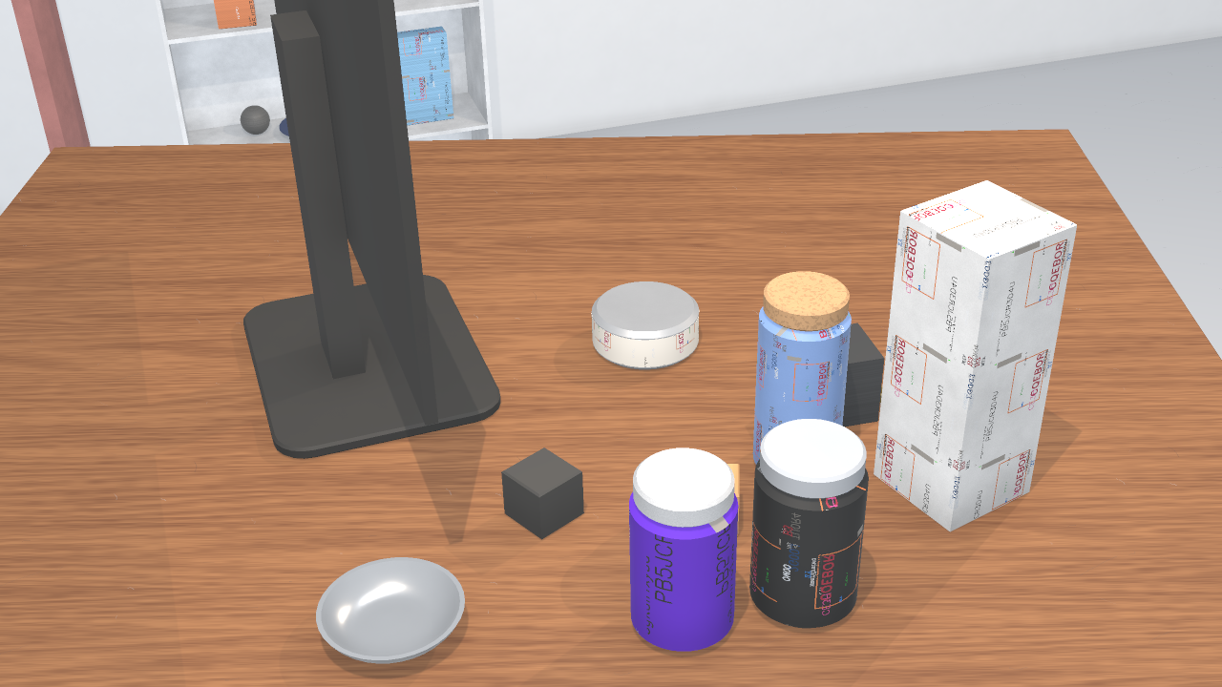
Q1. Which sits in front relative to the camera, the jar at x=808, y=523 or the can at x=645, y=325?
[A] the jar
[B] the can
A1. A

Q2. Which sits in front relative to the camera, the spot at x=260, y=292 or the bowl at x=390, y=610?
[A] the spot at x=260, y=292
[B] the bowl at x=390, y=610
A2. B

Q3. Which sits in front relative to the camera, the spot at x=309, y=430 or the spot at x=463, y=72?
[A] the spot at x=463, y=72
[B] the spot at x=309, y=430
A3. B

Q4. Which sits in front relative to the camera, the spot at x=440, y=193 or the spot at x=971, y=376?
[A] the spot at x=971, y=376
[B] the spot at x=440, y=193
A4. A

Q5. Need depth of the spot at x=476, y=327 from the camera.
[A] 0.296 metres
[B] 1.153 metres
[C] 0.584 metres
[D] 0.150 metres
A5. B

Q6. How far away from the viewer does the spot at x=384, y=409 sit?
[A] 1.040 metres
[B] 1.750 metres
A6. A

